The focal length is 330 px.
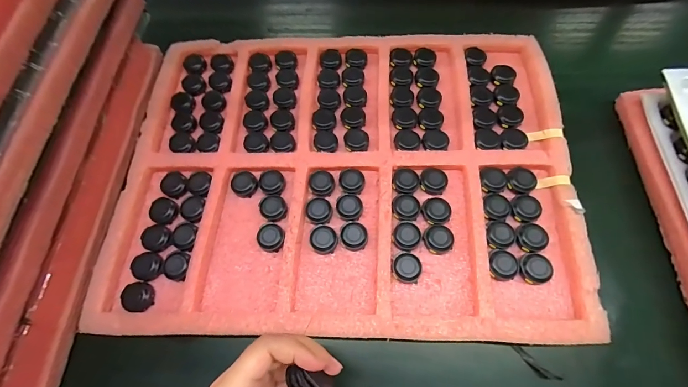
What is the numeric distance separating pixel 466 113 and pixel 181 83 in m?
0.369

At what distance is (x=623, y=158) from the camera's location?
1.298 feet

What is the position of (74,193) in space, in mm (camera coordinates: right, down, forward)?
(-269, 0, 329)

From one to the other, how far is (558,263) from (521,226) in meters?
0.051

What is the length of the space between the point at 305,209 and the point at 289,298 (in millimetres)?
94

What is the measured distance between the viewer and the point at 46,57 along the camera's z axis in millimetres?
297

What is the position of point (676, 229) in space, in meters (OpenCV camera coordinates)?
(0.333, 0.036, 0.330)

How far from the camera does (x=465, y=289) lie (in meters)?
0.330

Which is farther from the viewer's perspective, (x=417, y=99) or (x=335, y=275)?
(x=417, y=99)

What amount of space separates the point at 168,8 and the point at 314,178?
658 millimetres

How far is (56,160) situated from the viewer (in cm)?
30.4

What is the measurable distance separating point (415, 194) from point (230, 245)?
0.696 ft

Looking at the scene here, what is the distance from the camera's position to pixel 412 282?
0.335 meters

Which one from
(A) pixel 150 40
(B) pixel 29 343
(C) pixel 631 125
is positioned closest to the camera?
(B) pixel 29 343

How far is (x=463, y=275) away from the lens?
1.102 feet

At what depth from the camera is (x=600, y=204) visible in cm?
39.0

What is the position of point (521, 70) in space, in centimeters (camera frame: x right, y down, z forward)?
(22.9, -15.8, 42.4)

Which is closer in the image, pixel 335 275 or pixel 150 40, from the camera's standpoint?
pixel 335 275

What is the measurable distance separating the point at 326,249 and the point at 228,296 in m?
0.112

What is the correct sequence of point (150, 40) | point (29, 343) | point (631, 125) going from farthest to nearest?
1. point (150, 40)
2. point (631, 125)
3. point (29, 343)

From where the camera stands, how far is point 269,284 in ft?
1.128

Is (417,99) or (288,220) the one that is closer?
(288,220)

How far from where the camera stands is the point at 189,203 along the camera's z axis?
37.4 cm
